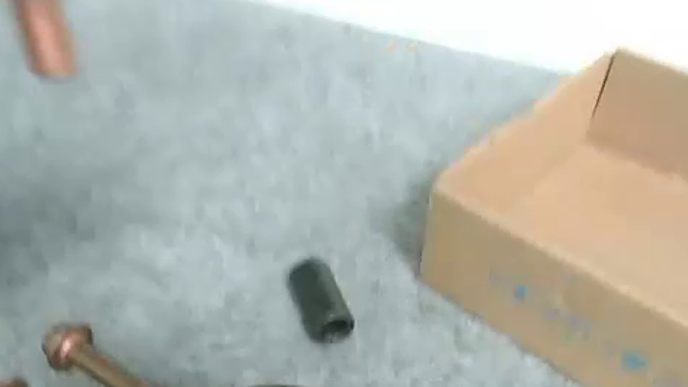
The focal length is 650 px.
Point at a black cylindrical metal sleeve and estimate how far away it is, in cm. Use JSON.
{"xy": [316, 291], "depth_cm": 26.1}
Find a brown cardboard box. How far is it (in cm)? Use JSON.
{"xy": [600, 227], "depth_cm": 30.6}
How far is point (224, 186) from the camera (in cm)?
32.7
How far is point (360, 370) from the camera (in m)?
0.25
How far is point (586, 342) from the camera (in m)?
0.23
